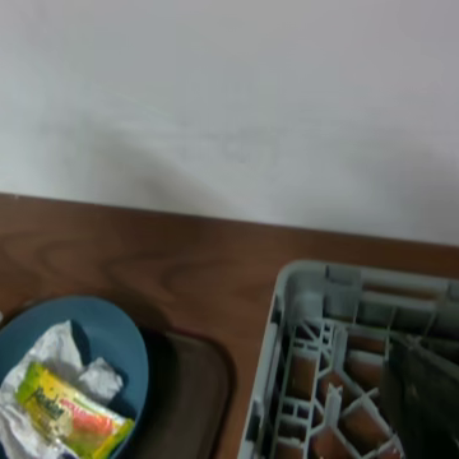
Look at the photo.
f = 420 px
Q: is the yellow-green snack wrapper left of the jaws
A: yes
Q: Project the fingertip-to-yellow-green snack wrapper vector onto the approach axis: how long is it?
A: 22cm
